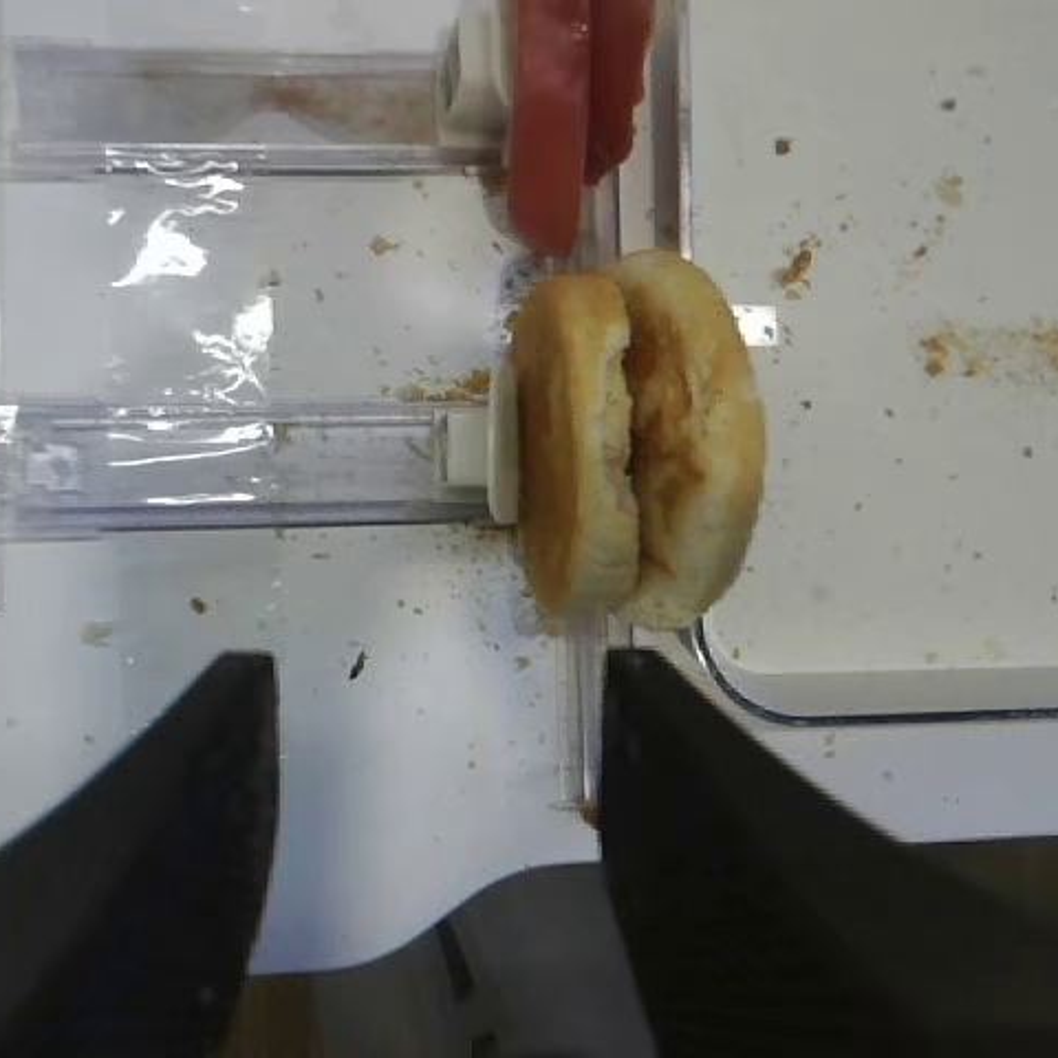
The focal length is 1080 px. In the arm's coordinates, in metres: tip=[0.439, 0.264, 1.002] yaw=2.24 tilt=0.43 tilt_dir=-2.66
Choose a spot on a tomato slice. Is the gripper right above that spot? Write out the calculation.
Tomato slice: at (541, 192)
Going straight down, the gripper lands at: (373, 609)
Gap right in the image ≈ 0.039 m
Gap up in the image ≈ 0.104 m
Image right, in the arm's axes = (cos(yaw), sin(yaw)) = (cos(2.24), sin(2.24)) = (-0.620, 0.784)
Image up, in the arm's axes = (-sin(yaw), cos(yaw)) = (-0.784, -0.620)
Move = gap right * image right + gap up * image up = 0.039 * (-0.620, 0.784) + 0.104 * (-0.784, -0.620) = (-0.106, -0.034) m
Target = tip + move = (0.439, 0.264) + (-0.106, -0.034) = (0.333, 0.230) m
Length of the move = sqrt((-0.106)^2 + (-0.034)^2) = 0.111 m
Lined up (within 0.02 m)? 0.111 >= 0.02, so no
